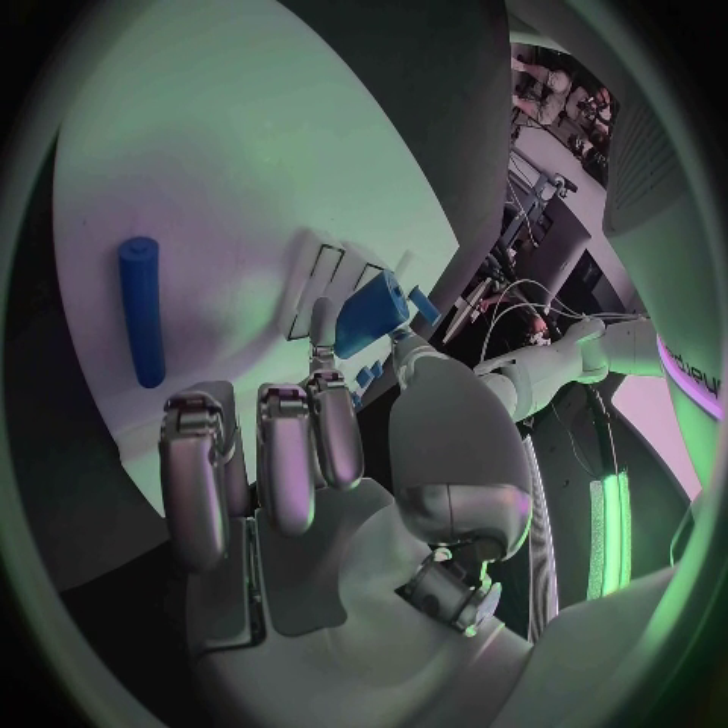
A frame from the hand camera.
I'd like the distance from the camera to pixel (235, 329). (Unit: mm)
100
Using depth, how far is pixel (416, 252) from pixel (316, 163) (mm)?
143
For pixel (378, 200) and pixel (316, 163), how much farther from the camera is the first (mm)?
41
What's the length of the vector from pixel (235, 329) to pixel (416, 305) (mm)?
195
